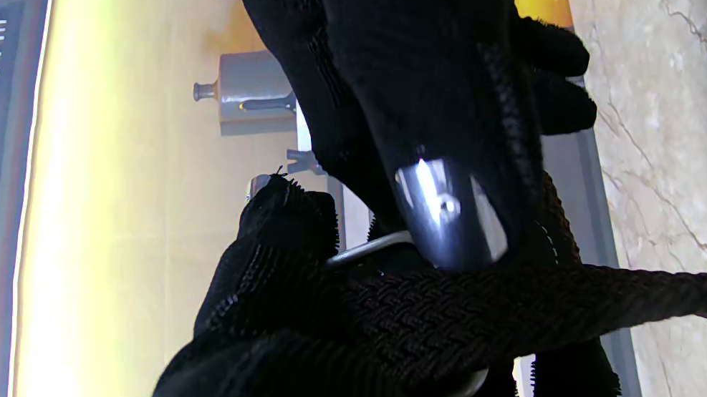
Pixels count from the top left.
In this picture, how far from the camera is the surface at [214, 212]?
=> About 0.436 m.
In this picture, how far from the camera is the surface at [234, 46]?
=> About 0.475 m.
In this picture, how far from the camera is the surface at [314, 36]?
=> About 0.096 m.
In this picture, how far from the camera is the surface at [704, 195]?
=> About 0.251 m.
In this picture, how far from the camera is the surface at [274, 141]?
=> About 0.446 m.
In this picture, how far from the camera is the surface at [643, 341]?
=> About 0.355 m.
